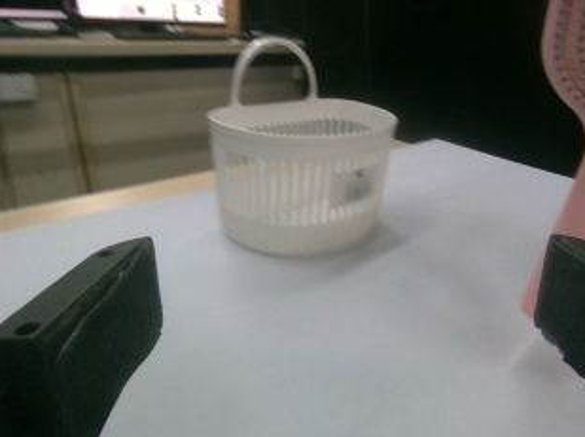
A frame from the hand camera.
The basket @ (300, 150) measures 14 cm across.
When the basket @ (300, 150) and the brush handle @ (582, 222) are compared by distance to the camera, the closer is the brush handle.
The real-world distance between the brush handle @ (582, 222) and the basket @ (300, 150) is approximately 17 cm.
